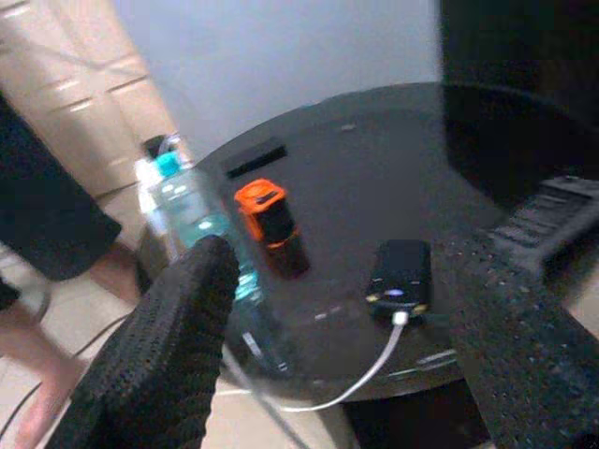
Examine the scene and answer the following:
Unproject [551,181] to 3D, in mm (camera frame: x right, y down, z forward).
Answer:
(326, -57, 490)

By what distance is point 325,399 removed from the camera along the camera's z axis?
0.40 meters

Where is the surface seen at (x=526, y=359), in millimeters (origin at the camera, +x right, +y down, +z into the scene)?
(39, 23, 65)

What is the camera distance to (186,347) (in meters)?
0.07

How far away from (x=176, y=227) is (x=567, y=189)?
1.598ft

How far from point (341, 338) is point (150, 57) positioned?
888 mm

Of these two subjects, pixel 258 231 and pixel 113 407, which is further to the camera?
pixel 258 231

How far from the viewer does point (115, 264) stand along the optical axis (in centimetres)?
93.1

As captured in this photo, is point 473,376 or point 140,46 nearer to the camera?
point 473,376

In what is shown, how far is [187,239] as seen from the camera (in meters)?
0.47

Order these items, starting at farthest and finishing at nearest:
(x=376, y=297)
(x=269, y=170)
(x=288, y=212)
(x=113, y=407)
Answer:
(x=269, y=170) → (x=288, y=212) → (x=376, y=297) → (x=113, y=407)

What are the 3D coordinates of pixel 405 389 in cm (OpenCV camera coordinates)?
(10.4, 16.3, 37.4)

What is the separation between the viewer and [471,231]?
20.09 inches

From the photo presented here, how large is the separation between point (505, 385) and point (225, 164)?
0.82 meters

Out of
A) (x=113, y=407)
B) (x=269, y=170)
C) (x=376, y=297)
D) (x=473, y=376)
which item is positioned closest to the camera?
(x=113, y=407)

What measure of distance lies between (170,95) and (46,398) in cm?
84.7

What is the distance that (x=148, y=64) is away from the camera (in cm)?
98.0

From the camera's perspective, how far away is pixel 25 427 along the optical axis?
0.93 m

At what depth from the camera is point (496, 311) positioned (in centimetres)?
7.3

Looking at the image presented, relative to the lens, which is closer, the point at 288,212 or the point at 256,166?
the point at 288,212

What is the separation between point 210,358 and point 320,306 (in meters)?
0.41

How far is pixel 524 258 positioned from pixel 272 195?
0.33m

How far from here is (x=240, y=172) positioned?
0.81 meters
